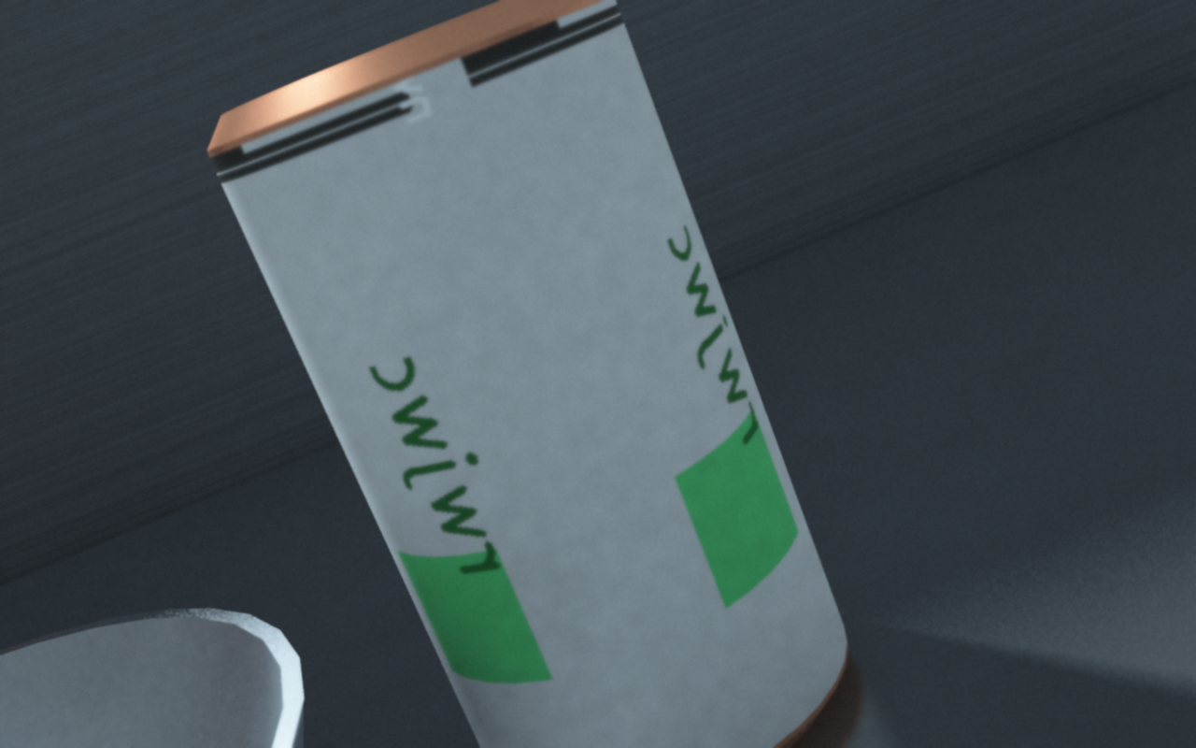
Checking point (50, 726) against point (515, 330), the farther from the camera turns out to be point (50, 726).
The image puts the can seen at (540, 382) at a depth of 18.2 cm.
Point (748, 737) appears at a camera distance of 19.9 cm.
